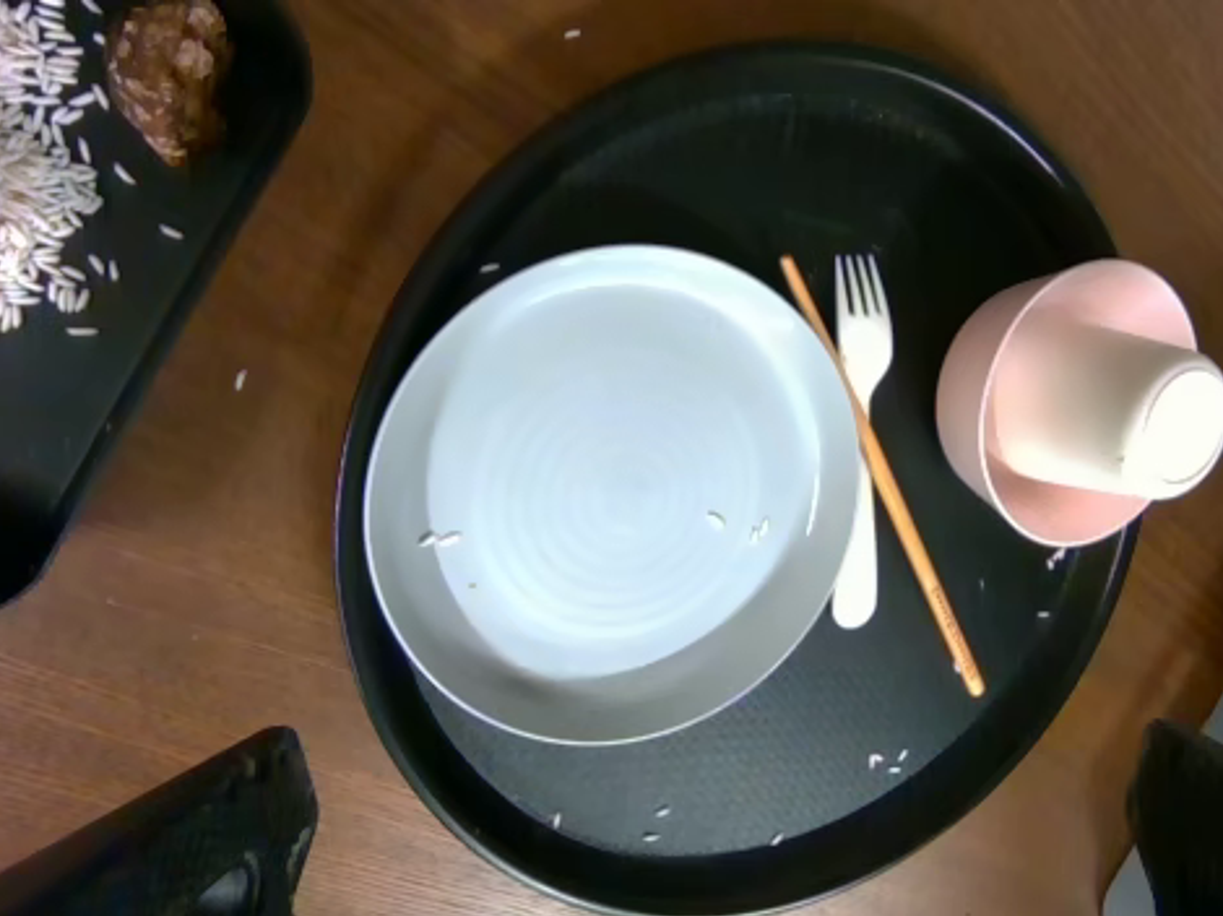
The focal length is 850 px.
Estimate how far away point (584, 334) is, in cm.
30.4
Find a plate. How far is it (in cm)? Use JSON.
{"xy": [612, 477], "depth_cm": 32.2}
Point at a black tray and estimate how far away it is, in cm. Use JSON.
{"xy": [810, 152], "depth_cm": 32.5}
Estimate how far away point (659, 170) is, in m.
0.30
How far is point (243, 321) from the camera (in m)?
0.26
